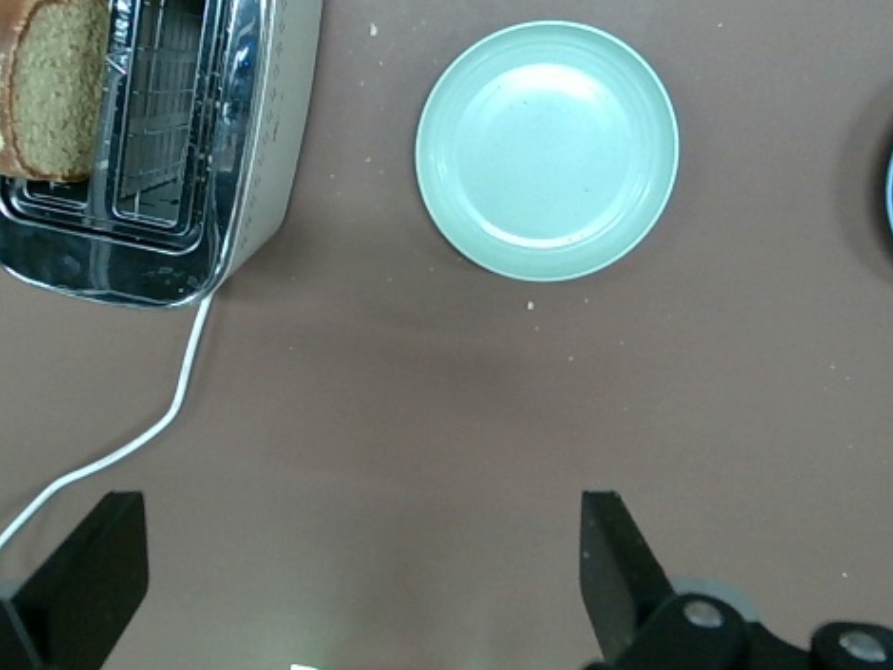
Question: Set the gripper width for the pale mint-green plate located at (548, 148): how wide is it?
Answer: roughly 7.8 inches

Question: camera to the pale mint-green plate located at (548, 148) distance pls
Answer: roughly 22.5 inches

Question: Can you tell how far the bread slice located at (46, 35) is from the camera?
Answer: roughly 14.6 inches

